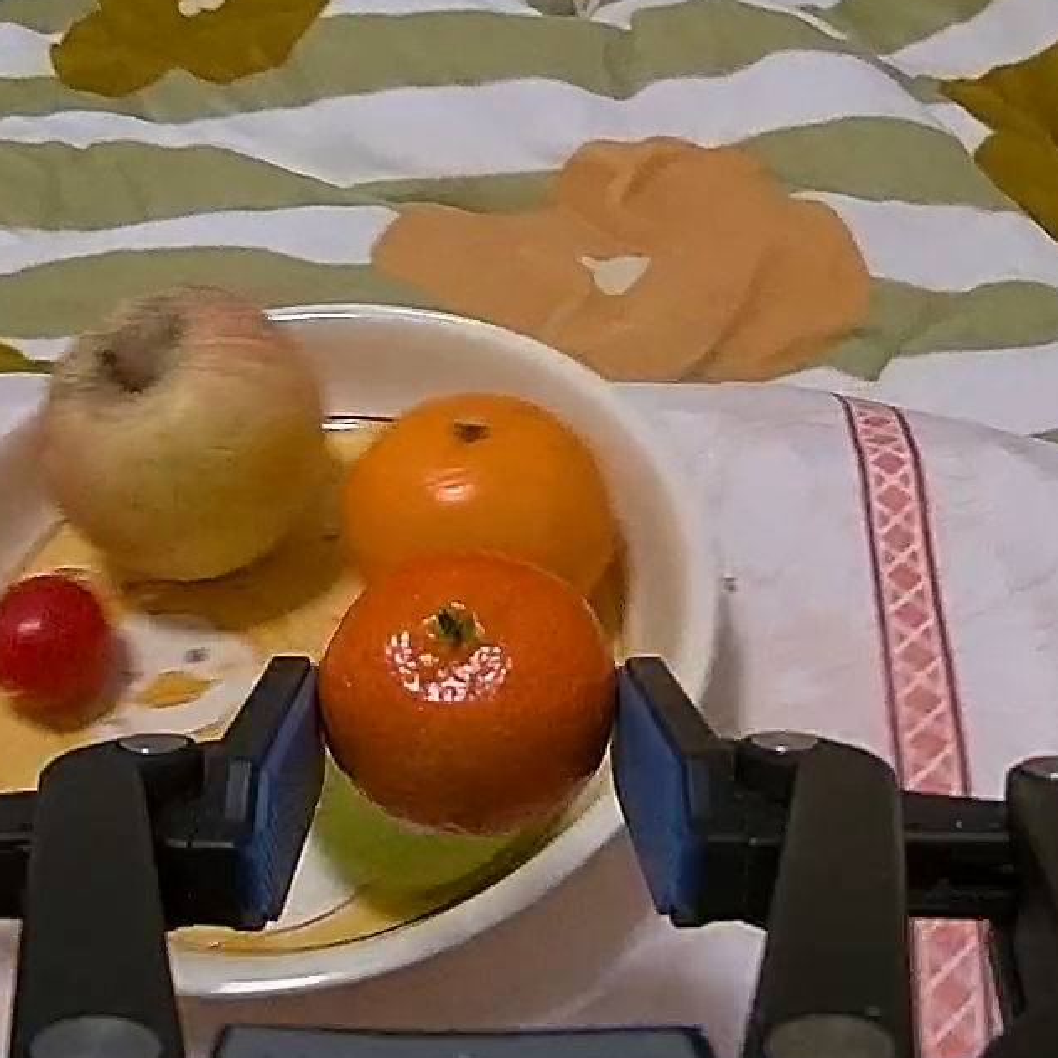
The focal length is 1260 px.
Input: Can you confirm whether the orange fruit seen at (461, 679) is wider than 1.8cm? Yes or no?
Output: yes
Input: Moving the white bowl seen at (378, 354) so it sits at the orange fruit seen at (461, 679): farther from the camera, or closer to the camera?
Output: closer
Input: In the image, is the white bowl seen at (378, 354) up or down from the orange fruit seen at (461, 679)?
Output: up
